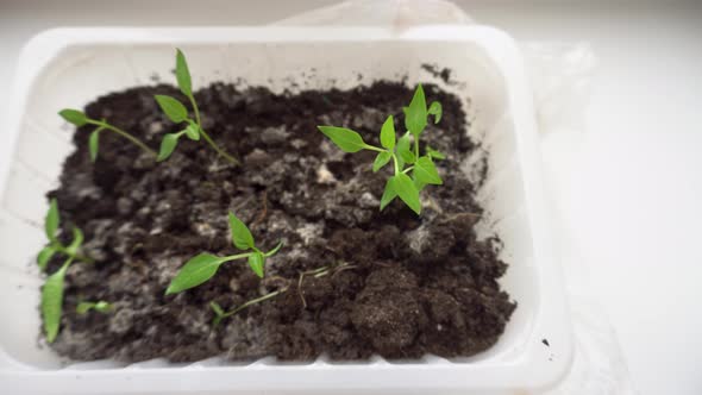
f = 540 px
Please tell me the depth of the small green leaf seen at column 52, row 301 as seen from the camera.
16.3 centimetres

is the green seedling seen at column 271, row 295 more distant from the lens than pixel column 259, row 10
nope

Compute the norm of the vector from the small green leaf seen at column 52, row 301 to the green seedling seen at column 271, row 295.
6.6 centimetres

